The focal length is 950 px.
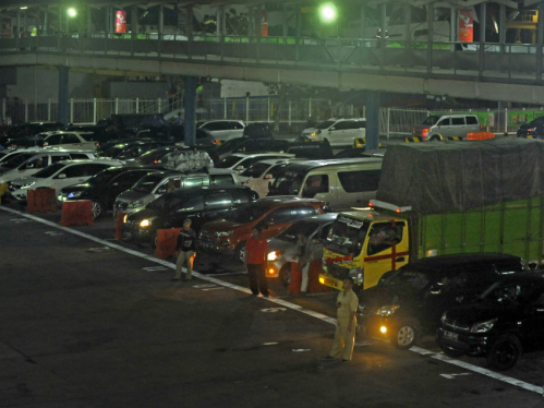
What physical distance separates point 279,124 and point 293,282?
46.1 meters

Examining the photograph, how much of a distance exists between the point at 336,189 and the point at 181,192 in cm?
424

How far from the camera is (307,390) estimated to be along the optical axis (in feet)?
41.0

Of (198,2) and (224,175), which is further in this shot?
(198,2)

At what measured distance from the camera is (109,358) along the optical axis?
13849mm

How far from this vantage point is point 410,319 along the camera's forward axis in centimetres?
1476

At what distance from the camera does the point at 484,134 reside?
21259 mm

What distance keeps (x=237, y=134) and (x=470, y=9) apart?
1546cm

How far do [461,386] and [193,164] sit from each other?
70.6 feet

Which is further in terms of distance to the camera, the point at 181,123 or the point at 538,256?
the point at 181,123

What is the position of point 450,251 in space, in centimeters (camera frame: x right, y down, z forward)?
(341, 90, 1818)

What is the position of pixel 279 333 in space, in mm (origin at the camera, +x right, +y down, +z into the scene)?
(125, 2117, 15596)

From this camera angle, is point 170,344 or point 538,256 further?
point 538,256

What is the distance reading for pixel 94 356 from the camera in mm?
13971

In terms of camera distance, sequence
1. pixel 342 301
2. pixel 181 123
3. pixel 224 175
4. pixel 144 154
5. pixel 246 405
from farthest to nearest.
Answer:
pixel 181 123 > pixel 144 154 > pixel 224 175 > pixel 342 301 > pixel 246 405

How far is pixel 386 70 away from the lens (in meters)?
32.9

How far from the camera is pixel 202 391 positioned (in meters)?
12.3

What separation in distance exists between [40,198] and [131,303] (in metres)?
12.5

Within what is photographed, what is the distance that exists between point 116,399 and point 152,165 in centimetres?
1960

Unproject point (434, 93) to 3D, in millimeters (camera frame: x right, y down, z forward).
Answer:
(5454, -3716, 32018)

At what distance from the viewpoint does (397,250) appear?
17559 mm

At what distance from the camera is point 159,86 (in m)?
72.5

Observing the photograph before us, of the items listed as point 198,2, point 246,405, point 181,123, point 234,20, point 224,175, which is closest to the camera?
point 246,405
